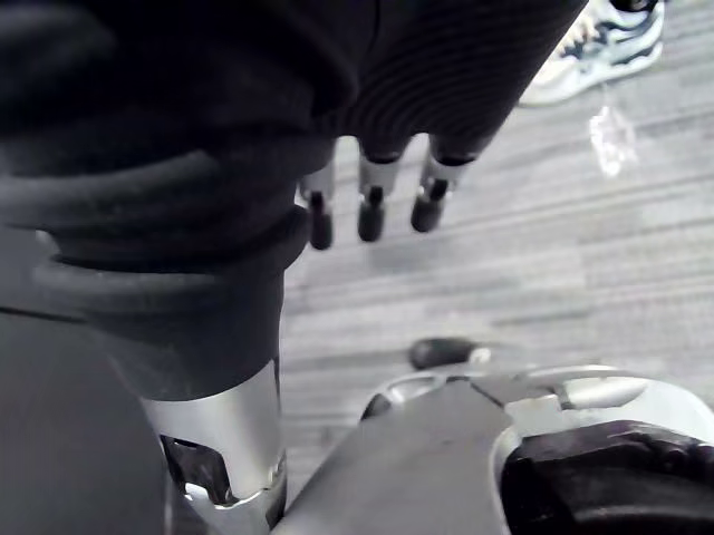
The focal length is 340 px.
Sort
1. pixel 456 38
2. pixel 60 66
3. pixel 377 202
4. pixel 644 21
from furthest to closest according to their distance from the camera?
pixel 644 21 → pixel 377 202 → pixel 456 38 → pixel 60 66

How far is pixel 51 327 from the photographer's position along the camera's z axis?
30.6 centimetres

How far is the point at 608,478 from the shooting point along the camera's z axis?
8.7cm

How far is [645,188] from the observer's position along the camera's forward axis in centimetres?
48.6

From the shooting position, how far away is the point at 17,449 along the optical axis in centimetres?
26.9

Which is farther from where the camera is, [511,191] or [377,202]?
[511,191]

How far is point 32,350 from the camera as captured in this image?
0.289 metres

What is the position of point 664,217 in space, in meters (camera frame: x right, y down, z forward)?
(0.446, -0.089, 0.473)

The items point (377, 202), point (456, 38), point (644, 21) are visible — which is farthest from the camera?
point (644, 21)

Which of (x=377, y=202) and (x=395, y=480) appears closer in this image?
(x=395, y=480)

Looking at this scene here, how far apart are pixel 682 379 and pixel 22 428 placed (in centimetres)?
72.7

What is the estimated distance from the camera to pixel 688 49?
1.620 ft

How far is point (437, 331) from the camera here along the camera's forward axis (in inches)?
21.43

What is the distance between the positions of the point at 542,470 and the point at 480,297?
46.4cm

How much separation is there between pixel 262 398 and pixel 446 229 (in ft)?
1.754

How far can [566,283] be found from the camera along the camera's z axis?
0.500 meters

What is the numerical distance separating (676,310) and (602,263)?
0.106m

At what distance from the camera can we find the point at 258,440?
0.255 feet

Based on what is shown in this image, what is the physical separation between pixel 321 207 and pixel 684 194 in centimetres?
58.2

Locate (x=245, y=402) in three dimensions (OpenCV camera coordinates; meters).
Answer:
(-0.021, 0.026, 0.071)

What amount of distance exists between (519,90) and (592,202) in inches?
21.15

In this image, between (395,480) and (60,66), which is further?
(395,480)

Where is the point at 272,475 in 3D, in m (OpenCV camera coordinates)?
(-0.019, 0.049, 0.085)
